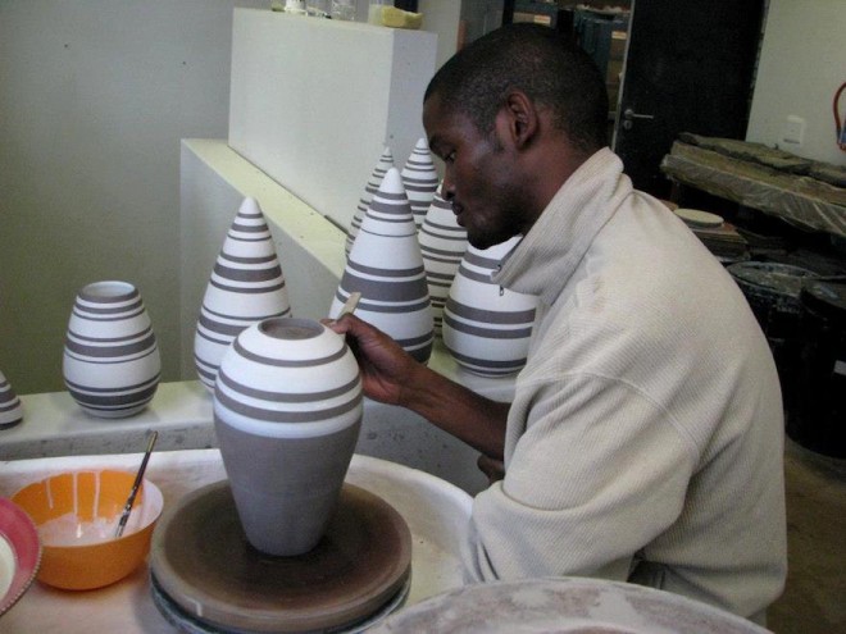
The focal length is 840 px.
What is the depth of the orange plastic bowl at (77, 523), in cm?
110.0
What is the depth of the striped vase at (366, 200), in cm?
193.7
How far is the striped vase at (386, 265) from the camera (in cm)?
145.1
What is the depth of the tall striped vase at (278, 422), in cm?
98.7
